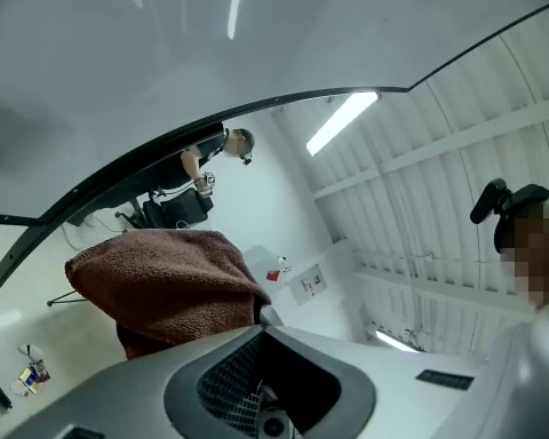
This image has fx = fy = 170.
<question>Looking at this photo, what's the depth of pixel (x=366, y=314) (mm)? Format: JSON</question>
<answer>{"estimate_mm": 3033}</answer>
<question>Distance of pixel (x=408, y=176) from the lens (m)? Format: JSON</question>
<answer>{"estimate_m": 1.514}</answer>
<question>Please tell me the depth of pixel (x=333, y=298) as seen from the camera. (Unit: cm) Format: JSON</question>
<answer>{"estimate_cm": 270.1}</answer>
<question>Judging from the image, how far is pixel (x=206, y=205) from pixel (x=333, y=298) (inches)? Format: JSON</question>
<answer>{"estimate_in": 100.0}</answer>
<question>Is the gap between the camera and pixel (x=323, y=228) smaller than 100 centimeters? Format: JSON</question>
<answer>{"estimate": false}</answer>
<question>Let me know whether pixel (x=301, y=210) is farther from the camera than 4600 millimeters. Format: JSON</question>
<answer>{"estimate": false}</answer>
